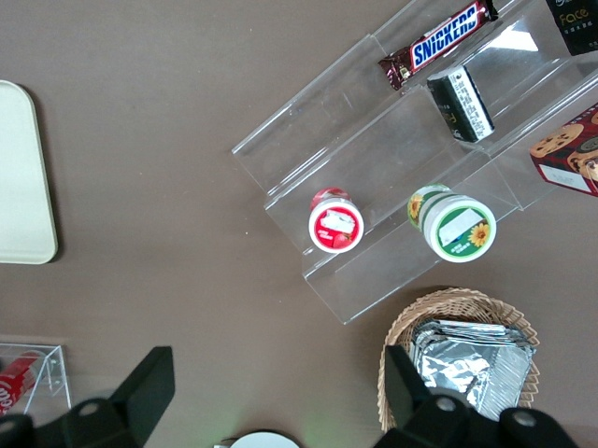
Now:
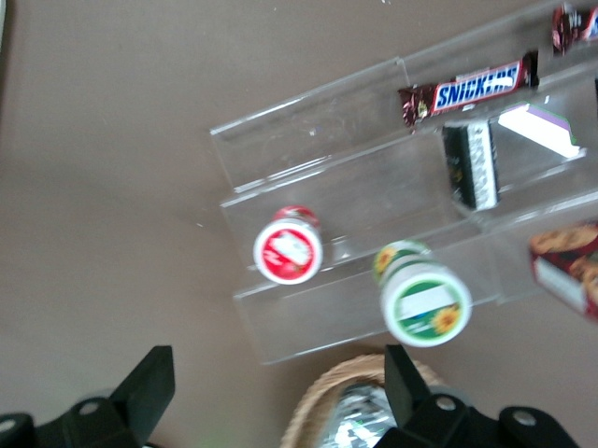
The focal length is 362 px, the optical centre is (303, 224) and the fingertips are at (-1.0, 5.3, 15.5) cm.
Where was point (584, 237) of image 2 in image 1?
[573, 131]
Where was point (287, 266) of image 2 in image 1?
[339, 237]
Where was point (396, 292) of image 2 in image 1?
[434, 226]
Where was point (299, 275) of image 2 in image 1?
[350, 242]
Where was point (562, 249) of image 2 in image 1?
[557, 148]
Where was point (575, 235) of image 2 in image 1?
[565, 133]
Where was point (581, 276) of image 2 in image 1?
[577, 164]
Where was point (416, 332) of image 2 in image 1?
[460, 251]
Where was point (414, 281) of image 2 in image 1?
[445, 213]
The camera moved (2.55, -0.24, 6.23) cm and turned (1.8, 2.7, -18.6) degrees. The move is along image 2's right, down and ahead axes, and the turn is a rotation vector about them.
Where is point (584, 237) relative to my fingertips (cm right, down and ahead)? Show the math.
In image 1: (573, 131)
Lens distortion: small
With the camera's turn undone = (573, 131) rotated by (-1.8, -2.7, 18.6) degrees = (560, 230)
Shift in x = 560 - 584 = -24 px
Pixels from centre = 560 - 303 = 257 px
Depth = (focal length × move right - pixels from centre × move ahead) / shift = (362 × 2.55 - 257 × 6.23) / (-24) = (923.1 - 1601.11) / (-24) = -678.01 / (-24) = 28.3 cm
Right of the camera ≈ 22.3 cm
Down from the camera ≈ 1.0 cm
From the fingertips = (right, down, depth) - fingertips = (22.3, 1.0, 28.3) - (-1.0, 5.3, 15.5) = (23.3, -4.3, 12.8) cm
Between the fingers? no
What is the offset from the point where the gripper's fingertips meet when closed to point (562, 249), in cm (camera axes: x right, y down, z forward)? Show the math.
In image 1: (557, 148)
Lens distortion: small
With the camera's turn undone = (557, 148) rotated by (-1.8, -2.7, 18.6) degrees = (541, 241)
Shift in x = 541 - 562 = -21 px
Pixels from centre = 541 - 303 = 238 px
Depth = (focal length × move right - pixels from centre × move ahead) / shift = (362 × 2.55 - 238 × 6.23) / (-21) = (923.1 - 1482.74) / (-21) = -559.64 / (-21) = 26.6 cm
Right of the camera ≈ 19.3 cm
Down from the camera ≈ 1.9 cm
From the fingertips = (right, down, depth) - fingertips = (19.3, 1.9, 26.6) - (-1.0, 5.3, 15.5) = (20.3, -3.4, 11.1) cm
Between the fingers? no
